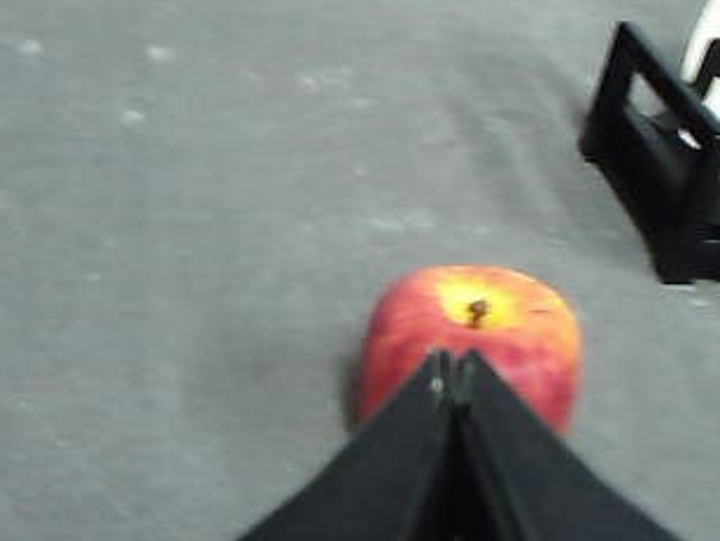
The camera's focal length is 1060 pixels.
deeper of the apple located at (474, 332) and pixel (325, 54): pixel (325, 54)
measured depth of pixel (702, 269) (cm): 48.0
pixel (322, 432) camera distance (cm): 37.4
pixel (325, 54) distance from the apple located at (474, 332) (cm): 32.6
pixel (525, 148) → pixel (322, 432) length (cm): 24.4
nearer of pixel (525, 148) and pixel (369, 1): pixel (525, 148)
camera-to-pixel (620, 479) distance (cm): 37.5
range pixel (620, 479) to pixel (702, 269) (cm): 14.4
